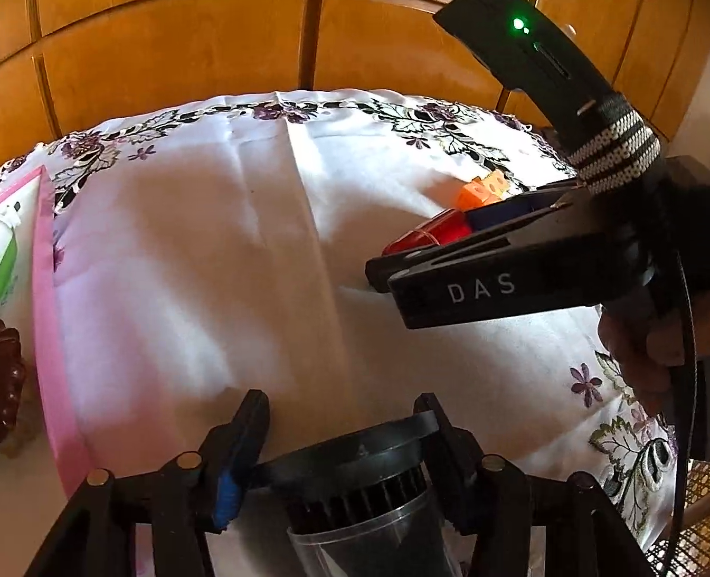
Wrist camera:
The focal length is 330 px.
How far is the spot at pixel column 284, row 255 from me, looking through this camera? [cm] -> 17.2 cm
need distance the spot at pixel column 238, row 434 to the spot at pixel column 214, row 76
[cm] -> 45.1 cm
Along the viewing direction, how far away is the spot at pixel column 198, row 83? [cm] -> 34.2 cm
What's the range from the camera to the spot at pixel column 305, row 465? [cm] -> 7.3 cm
